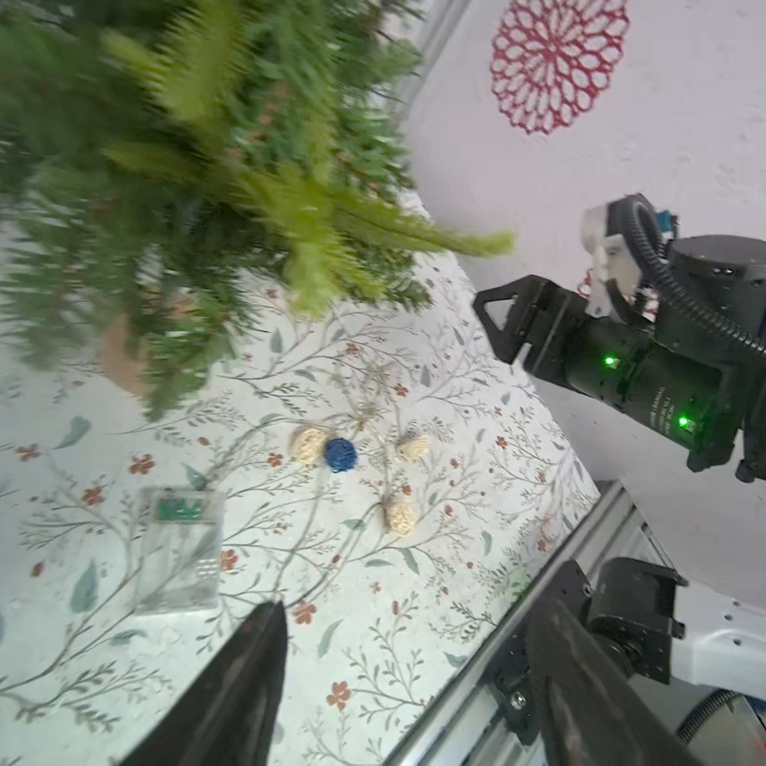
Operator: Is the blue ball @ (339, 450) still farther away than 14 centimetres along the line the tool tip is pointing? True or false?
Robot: True
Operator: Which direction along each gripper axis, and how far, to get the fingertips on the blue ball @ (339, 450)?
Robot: Shift 7.4 centimetres left, 15.2 centimetres down and 27.1 centimetres forward.
